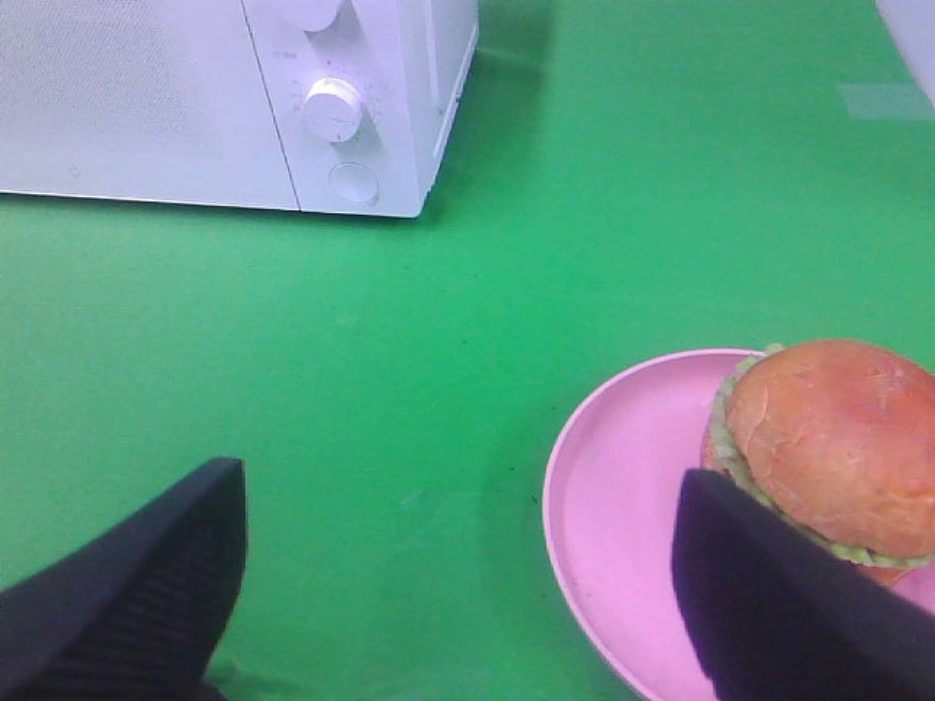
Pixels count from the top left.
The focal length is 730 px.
Q1. how far left or right do the fingers have to go to be in line with the round burger near [833, 437]
[inches]
A1. 5.6 right

Q2. how far left or right do the fingers have to go to be in line with the flat round pink plate near [627, 497]
[inches]
A2. 3.4 right

Q3. What's the along-axis gap between the gripper tips and the round burger near [833, 437]? [inches] Just the number.
A3. 5.7

Q4. Quick one: depth of the flat round pink plate near [627, 497]? [inches] Just the number.
A4. 15.0

